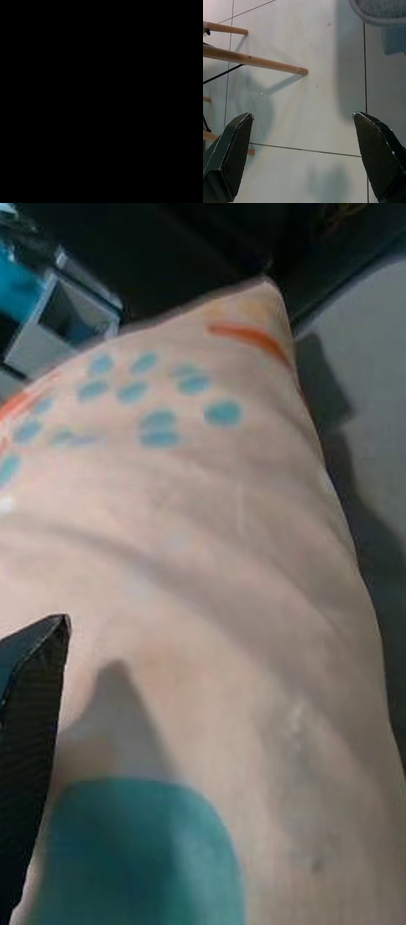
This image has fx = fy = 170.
1. Depth difference? the spot at [288, 130] vs. the spot at [382, 154]. Use millimetres. No need to be exact. Reply in plain English.
From the viewpoint, the spot at [288, 130] is farther than the spot at [382, 154] by approximately 540 millimetres.
2. Depth difference? the spot at [233, 93] vs. the spot at [327, 183]. Use millimetres. No need to be exact. Reply in plain English.
From the viewpoint, the spot at [233, 93] is farther than the spot at [327, 183] by approximately 250 millimetres.
3. Depth difference? the spot at [294, 189] vs. the spot at [224, 134]. Use millimetres. No need to be exact. Reply in plain English.
From the viewpoint, the spot at [294, 189] is farther than the spot at [224, 134] by approximately 492 millimetres.
4. distance from the spot at [224, 134] to the spot at [288, 130]? Use millimetres. No need to be exact. Reply in plain English.
From the spot at [224, 134] to the spot at [288, 130] it is 551 millimetres.
